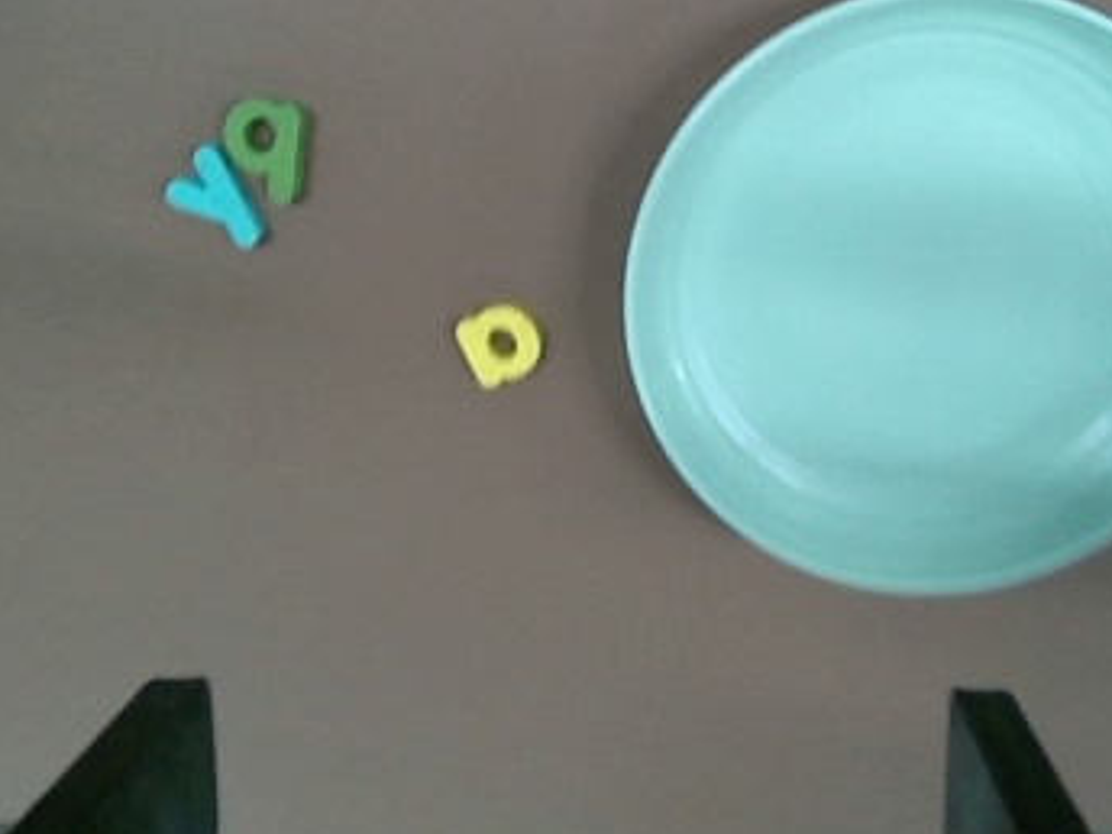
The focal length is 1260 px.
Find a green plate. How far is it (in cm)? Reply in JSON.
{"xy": [942, 286], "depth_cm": 40.9}
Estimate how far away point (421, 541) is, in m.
0.445
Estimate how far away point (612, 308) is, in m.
0.420
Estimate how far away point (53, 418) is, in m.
0.437
